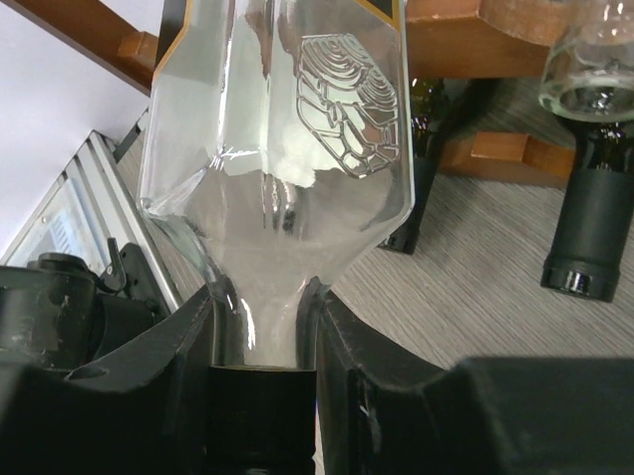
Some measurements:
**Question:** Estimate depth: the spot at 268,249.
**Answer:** Roughly 114 millimetres from the viewpoint.

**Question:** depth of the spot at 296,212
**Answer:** Approximately 112 millimetres.

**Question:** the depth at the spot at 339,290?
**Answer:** The spot at 339,290 sits about 308 millimetres away.

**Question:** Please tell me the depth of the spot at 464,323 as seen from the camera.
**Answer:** It's about 262 millimetres away.

